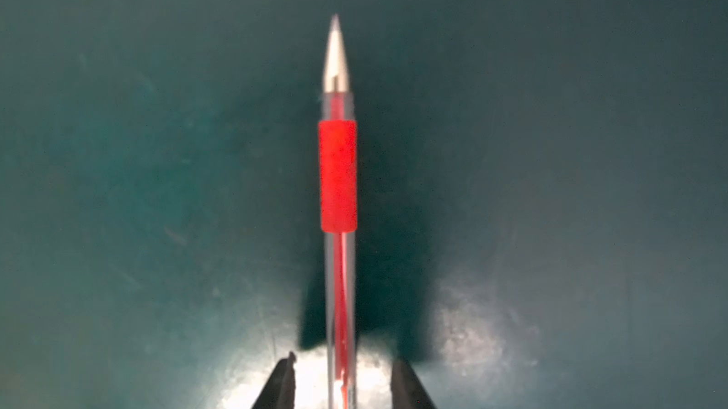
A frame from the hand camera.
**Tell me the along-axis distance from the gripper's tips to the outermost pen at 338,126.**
around 2.5 centimeters

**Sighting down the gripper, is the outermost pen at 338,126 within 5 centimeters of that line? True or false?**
false

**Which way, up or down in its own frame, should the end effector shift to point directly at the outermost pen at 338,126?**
up

